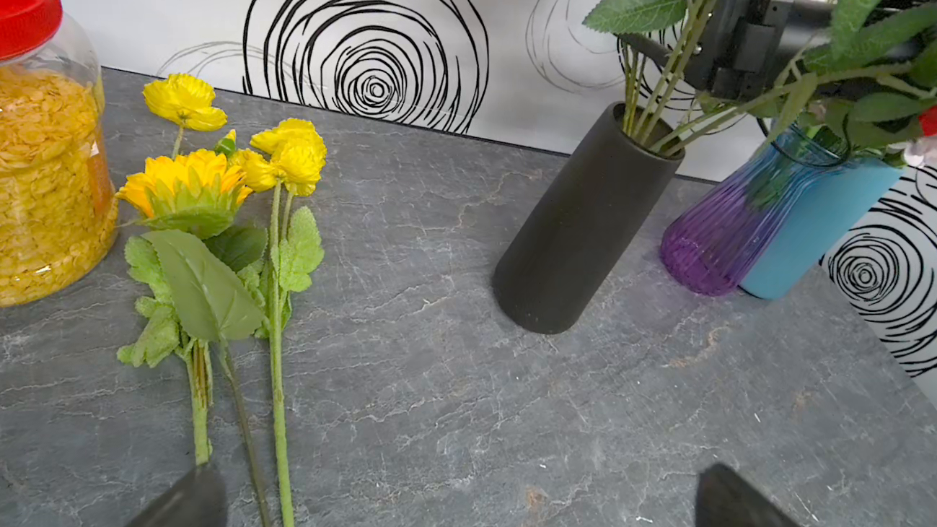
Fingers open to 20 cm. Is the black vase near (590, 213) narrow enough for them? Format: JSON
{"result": true}
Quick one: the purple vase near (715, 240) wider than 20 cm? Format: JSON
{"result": false}
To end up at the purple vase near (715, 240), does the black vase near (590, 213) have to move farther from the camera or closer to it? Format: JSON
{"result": "farther"}
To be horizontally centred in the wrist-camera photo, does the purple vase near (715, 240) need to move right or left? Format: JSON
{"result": "left"}
